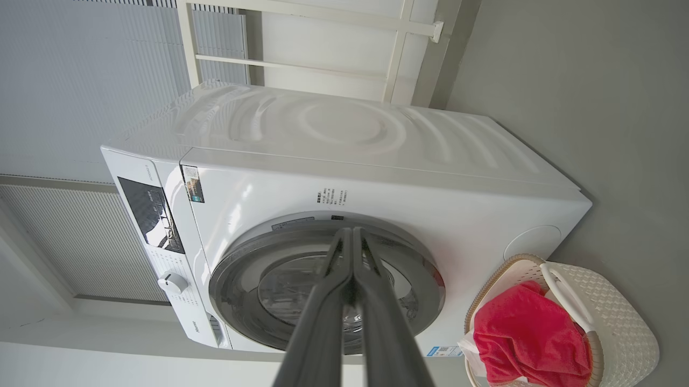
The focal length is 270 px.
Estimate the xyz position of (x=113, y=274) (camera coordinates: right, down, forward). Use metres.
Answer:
(-1.754, 0.451, 1.986)

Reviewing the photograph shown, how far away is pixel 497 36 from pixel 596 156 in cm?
55.6

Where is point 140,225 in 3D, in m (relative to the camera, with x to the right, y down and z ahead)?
(-0.378, 0.018, 0.490)

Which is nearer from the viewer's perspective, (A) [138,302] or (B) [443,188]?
(B) [443,188]

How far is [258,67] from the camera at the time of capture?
1.27m

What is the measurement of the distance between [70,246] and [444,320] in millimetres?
2454

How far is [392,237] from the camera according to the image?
0.44 metres

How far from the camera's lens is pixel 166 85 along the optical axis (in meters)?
1.26

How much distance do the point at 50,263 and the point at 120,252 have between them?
0.58 metres

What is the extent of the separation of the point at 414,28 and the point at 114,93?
146.5 centimetres

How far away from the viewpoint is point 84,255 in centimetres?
185.6

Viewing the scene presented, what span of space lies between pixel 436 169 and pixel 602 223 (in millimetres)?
324

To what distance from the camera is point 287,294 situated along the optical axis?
0.58 m

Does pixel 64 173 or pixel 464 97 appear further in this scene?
pixel 64 173

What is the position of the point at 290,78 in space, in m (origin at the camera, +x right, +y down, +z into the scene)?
(-0.254, -0.680, 1.294)

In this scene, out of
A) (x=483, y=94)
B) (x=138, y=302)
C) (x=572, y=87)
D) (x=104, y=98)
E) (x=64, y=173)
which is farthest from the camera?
(x=138, y=302)

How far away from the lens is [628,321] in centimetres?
34.3

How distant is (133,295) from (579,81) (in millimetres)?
2905

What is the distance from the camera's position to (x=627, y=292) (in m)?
0.41

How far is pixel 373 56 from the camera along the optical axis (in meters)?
1.22

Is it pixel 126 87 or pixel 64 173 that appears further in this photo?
pixel 64 173

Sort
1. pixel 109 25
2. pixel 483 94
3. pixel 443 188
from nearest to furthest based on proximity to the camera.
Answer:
pixel 443 188
pixel 483 94
pixel 109 25

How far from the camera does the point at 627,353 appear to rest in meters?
0.32
